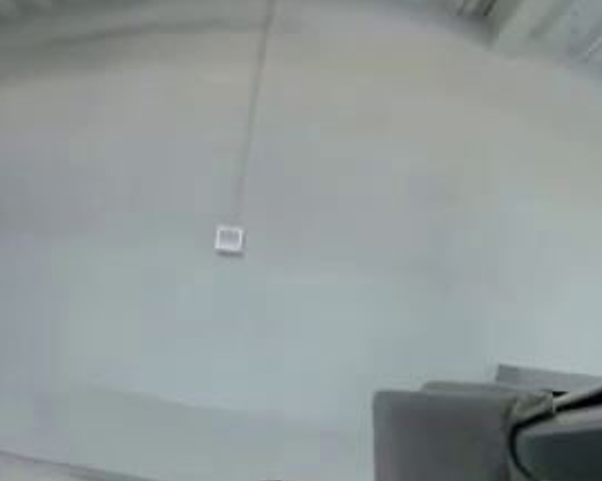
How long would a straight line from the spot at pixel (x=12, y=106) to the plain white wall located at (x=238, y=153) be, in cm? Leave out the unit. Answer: 118.7
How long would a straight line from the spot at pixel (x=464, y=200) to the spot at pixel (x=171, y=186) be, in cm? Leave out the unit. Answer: 107.2
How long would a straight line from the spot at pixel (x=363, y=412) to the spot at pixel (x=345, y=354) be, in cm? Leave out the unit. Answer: 21.0
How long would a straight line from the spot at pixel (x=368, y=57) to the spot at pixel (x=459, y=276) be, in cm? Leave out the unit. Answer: 93.6
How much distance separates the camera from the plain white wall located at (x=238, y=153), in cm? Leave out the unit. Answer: 124.1
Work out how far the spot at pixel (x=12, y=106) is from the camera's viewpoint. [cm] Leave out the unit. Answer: 131.3
